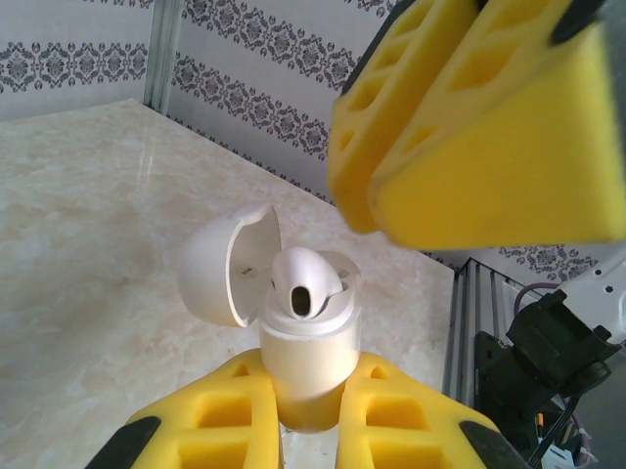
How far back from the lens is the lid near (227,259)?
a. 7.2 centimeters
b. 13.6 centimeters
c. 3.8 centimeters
a. 7.2 centimeters
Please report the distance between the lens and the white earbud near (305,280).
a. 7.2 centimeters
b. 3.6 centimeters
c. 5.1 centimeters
a. 7.2 centimeters
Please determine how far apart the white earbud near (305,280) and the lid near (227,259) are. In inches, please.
0.6 inches
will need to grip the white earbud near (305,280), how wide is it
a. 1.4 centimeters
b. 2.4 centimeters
a. 1.4 centimeters
